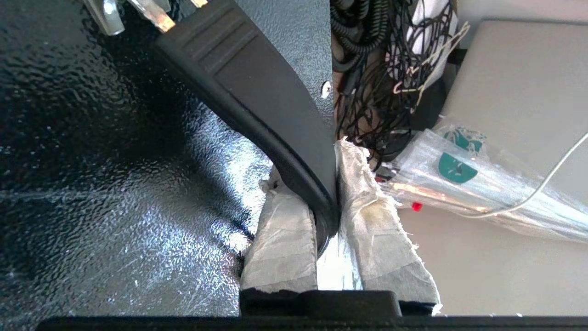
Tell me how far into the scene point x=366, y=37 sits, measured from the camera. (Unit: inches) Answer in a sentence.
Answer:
The distance between the lens and point x=366, y=37 is 27.2 in.
